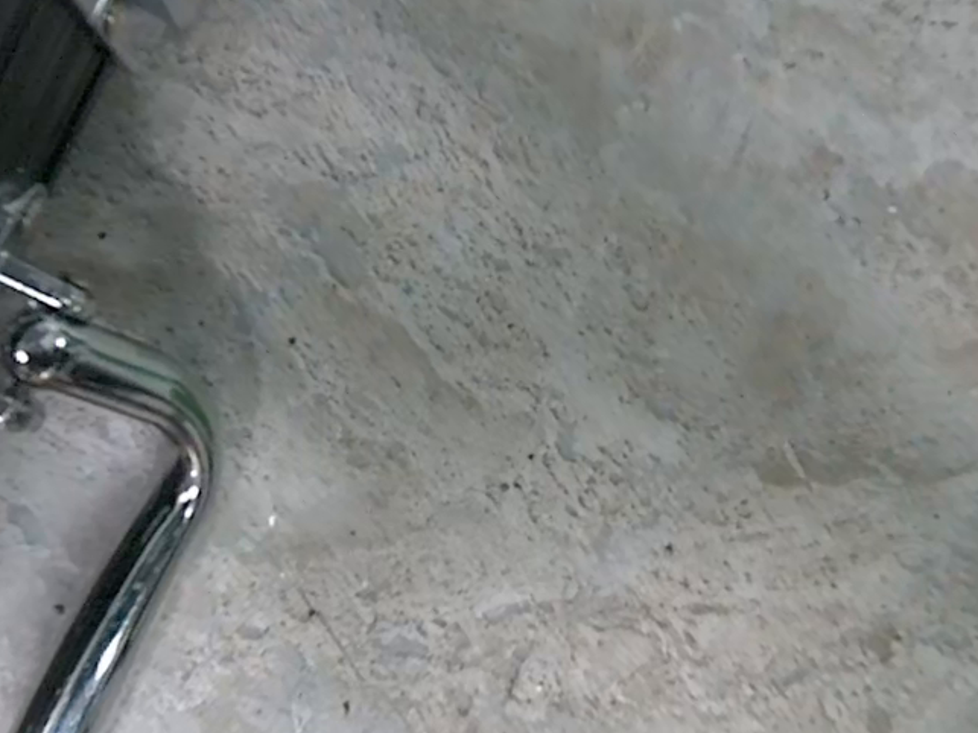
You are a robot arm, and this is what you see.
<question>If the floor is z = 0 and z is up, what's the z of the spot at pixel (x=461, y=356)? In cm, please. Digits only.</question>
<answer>0.0</answer>
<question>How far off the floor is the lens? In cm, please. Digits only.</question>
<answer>16.9</answer>
